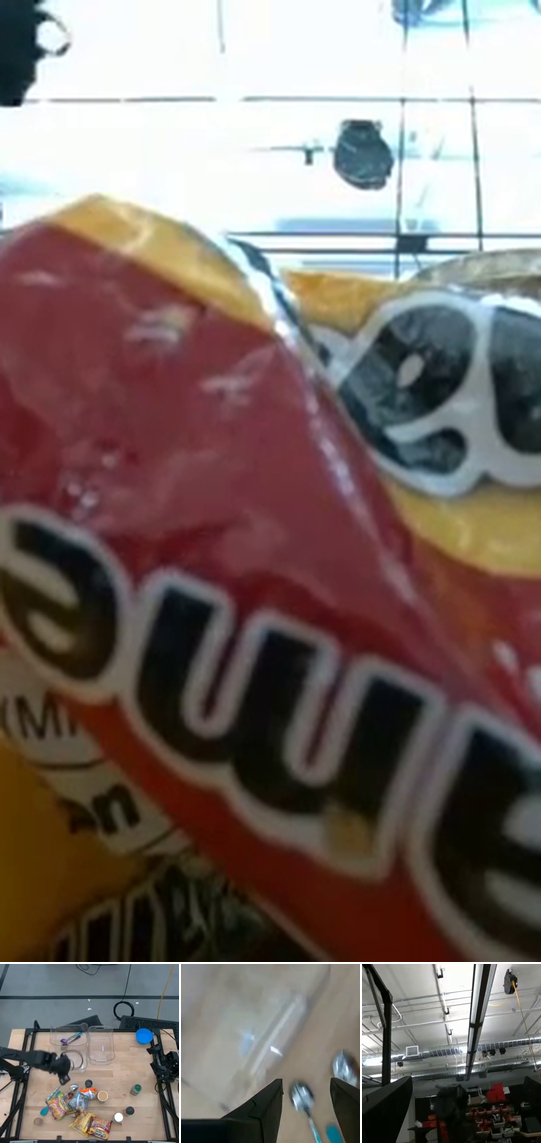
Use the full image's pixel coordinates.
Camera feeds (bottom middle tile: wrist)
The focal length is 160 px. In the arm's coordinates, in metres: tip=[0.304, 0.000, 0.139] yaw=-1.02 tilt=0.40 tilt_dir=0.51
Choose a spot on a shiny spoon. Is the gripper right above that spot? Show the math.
Shiny spoon: pixel (302, 1098)
Where the gripper would land: (295, 1071)
Gap right in the image ≈ 0.010 m
Gap up in the image ≈ -0.041 m
Image right, in the arm's axes = (cos(yaw), sin(yaw)) = (cos(-1.02), sin(-1.02)) = (0.523, -0.852)
Image up, in the arm's axes = (-sin(yaw), cos(yaw)) = (0.852, 0.523)
Move = gap right · image right + gap up · image up = 0.010 · (0.523, -0.852) + (-0.041) · (0.852, 0.523) = (-0.030, -0.030) m
New position = tip + move = (0.304, 0.000) + (-0.030, -0.030) = (0.274, -0.030) m
Length of the move = √((-0.030)² + (-0.030)²) = 0.042 m
Lined up (within 0.02 m)? 0.042 ≥ 0.02, so no
